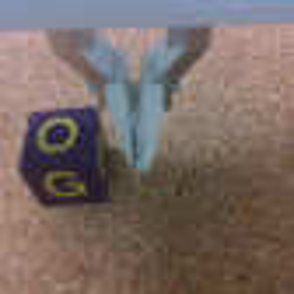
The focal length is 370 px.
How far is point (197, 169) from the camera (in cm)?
19.3
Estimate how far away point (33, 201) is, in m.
0.19
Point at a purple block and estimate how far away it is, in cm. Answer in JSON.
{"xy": [64, 159], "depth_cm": 15.7}
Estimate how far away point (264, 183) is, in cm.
18.5
